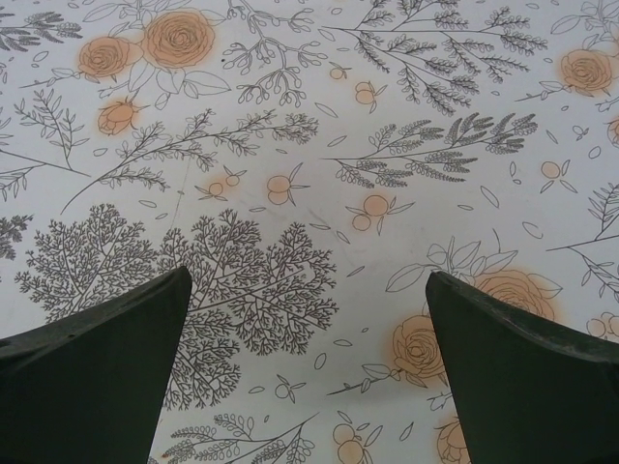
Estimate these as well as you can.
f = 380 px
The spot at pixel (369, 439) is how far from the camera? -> 15.4 cm
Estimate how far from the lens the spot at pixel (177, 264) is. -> 17.3 cm
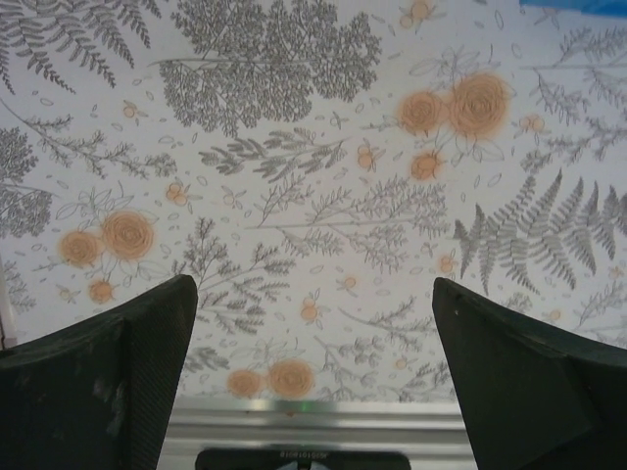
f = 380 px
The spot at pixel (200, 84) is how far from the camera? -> 27.3 cm
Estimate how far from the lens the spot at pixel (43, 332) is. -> 32.4 cm
